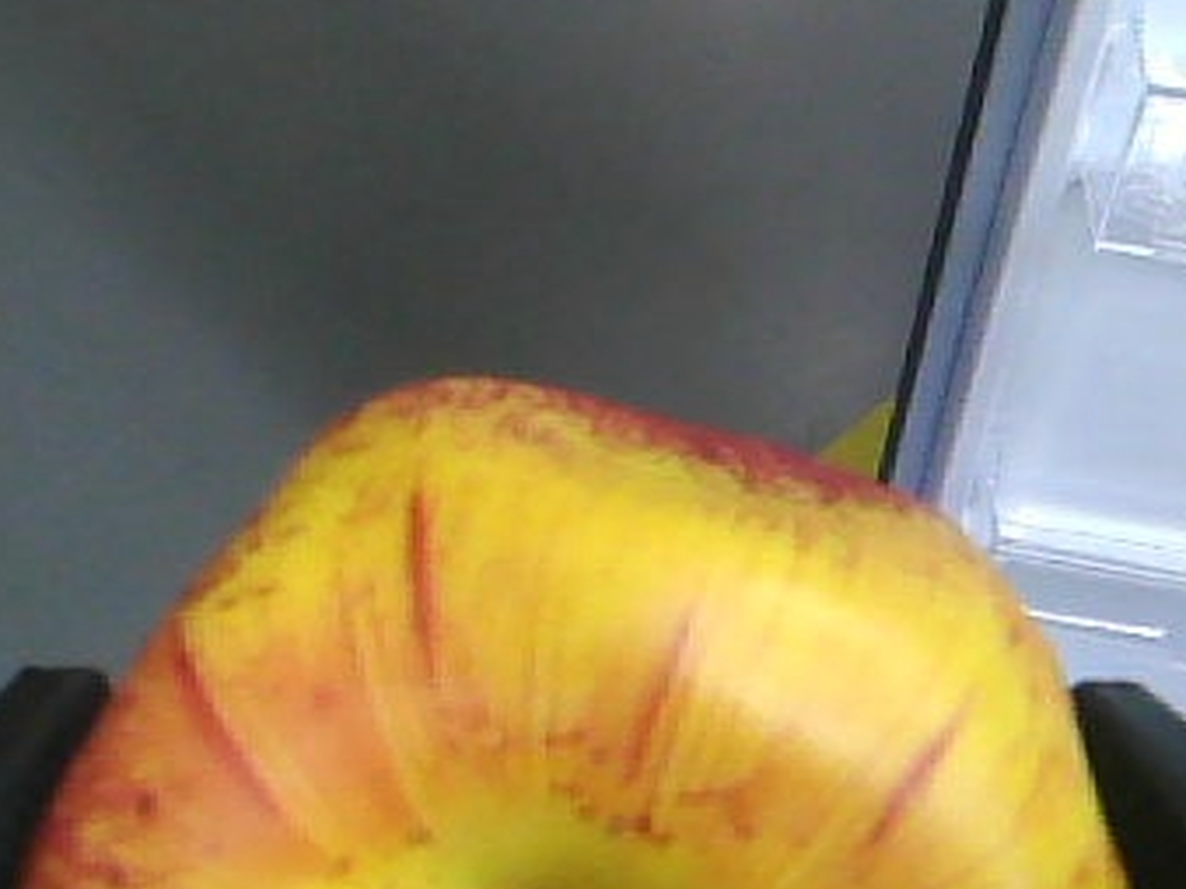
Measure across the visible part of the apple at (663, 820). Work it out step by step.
True size ≈ 6.0 cm
Edges: (43, 820), (1100, 820)
Size in the image = 1100 - 43 = 1057 px
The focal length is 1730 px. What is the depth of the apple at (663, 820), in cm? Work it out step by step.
Distance from the camera = focal length × true size / size in the image = 1730 × 6.0 / 1057 = 9.8 cm
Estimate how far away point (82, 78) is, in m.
1.849
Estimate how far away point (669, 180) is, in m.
1.757
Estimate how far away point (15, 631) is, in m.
1.353
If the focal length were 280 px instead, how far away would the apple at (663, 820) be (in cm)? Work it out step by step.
Distance from the camera = focal length × true size / size in the image = 280 × 6.0 / 1057 = 1.6 cm
